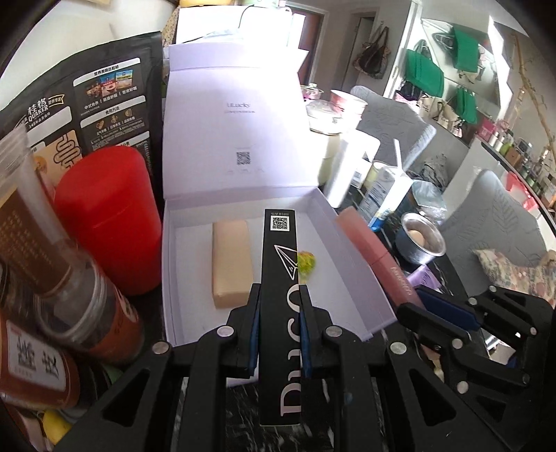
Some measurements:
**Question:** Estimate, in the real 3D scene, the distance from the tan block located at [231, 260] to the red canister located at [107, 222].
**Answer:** roughly 134 mm

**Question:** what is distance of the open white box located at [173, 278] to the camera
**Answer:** roughly 225 mm

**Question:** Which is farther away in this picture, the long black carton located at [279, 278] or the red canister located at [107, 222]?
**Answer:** the red canister

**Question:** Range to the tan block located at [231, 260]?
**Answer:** roughly 227 mm

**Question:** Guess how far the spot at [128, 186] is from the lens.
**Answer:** roughly 140 mm

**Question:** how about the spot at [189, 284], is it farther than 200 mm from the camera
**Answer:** yes

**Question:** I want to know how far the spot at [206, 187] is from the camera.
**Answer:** roughly 265 mm

